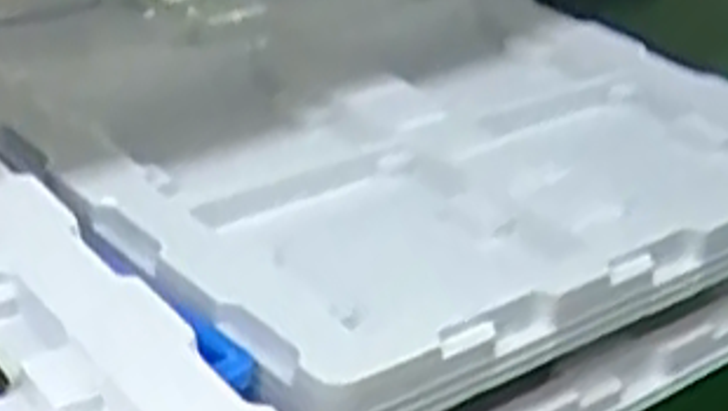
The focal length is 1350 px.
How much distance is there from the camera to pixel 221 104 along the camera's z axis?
0.55m

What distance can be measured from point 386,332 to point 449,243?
0.07 m

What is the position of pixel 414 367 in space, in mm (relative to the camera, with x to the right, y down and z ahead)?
(14, 46, 383)

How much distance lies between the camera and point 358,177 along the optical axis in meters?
0.49

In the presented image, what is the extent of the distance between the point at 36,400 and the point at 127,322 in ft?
0.11

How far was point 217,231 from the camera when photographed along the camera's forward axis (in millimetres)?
439

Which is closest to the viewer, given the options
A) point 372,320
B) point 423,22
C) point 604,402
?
point 372,320

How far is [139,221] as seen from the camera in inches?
17.31

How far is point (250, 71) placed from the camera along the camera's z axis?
0.58 metres

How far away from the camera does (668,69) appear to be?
61.1 centimetres

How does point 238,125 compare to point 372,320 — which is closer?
point 372,320

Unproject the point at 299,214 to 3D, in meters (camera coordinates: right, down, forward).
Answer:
(-0.022, 0.003, 0.454)

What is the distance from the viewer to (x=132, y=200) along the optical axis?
452mm

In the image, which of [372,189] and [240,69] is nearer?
[372,189]

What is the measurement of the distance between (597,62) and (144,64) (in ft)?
0.69

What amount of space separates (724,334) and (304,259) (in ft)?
0.57

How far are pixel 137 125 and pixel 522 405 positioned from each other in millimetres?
180

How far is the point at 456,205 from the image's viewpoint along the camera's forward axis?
482mm

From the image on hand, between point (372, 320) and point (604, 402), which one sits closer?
point (372, 320)

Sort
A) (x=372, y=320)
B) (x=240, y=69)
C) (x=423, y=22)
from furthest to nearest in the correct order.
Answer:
(x=423, y=22), (x=240, y=69), (x=372, y=320)

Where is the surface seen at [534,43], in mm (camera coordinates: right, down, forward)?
(80, -76, 637)

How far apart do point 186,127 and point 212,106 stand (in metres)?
0.03

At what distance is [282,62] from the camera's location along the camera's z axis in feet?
1.93
